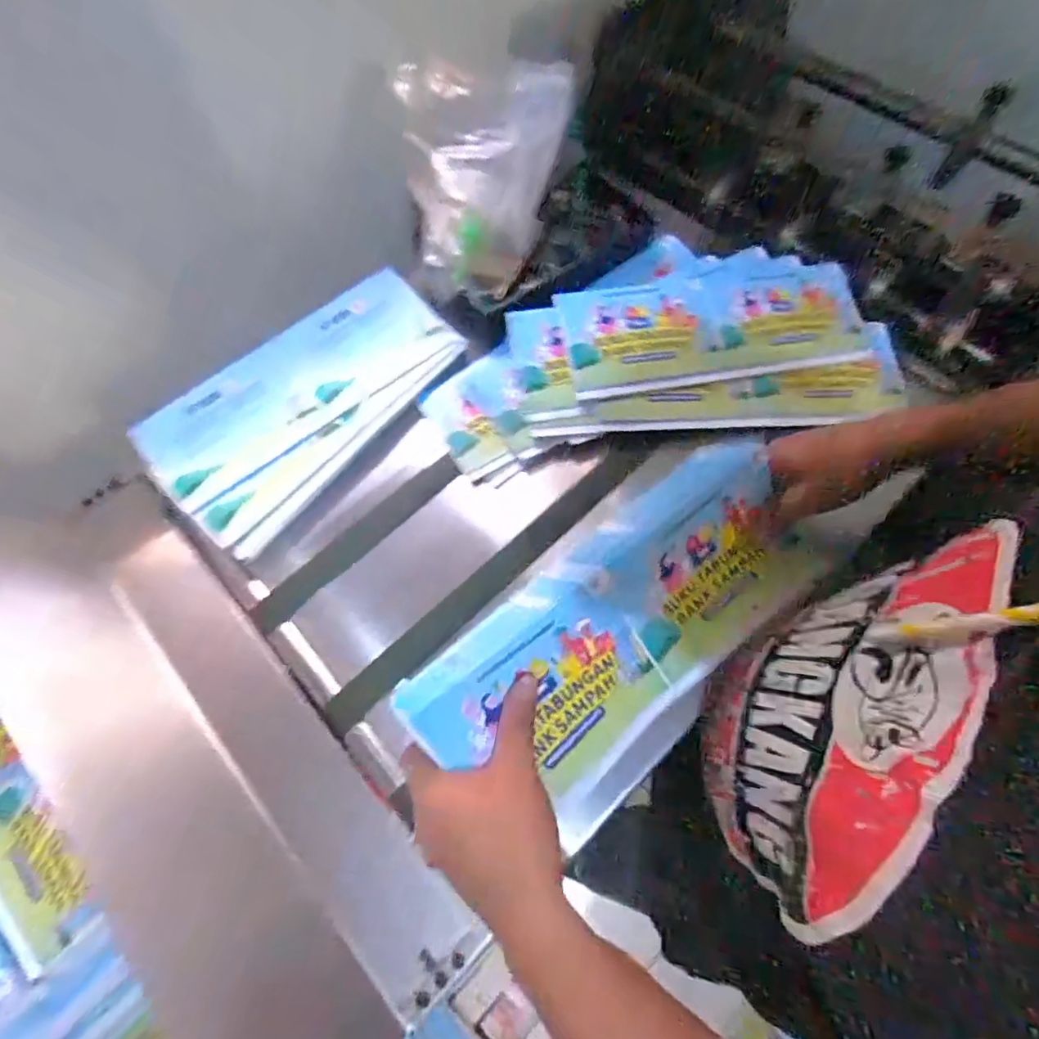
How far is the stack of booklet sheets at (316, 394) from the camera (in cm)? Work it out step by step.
Edge pixels: (176, 508), (406, 283)
Physical size ≈ 32.1 cm
Size in pixels = sqrt((406 - 176)^2 + (508 - 283)^2) = 322 px
Focal length ≈ 580 px
Distance = focal length * physical size / size in pixels = 580 * 32.1 / 322 = 57.8 cm
